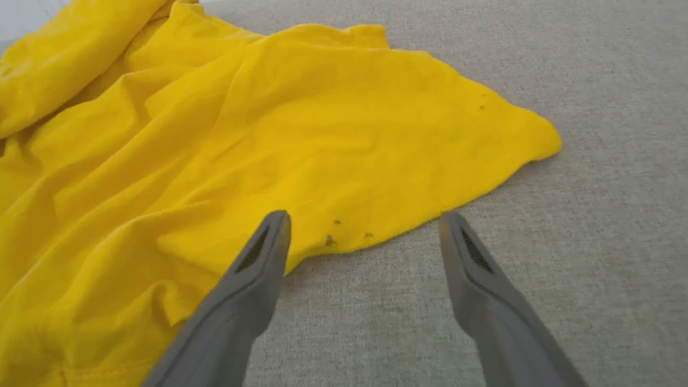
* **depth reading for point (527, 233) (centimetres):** 13.9
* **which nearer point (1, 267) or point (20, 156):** point (1, 267)
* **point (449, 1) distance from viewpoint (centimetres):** 27.5
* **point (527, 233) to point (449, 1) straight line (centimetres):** 21.2
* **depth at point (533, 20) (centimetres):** 23.5
